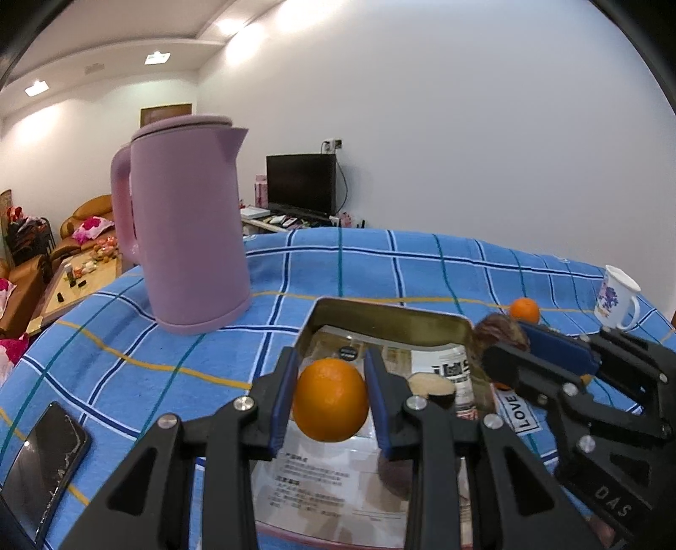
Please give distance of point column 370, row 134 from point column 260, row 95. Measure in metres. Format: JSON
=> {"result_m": 1.43}
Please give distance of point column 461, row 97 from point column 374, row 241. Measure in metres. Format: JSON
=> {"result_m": 1.31}
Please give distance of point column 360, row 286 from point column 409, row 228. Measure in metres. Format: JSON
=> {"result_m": 1.31}
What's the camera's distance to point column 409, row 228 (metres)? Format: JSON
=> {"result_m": 1.52}
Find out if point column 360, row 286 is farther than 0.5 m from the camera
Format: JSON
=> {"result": false}
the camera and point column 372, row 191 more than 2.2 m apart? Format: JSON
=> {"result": false}
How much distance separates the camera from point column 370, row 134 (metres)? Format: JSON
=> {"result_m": 1.45}
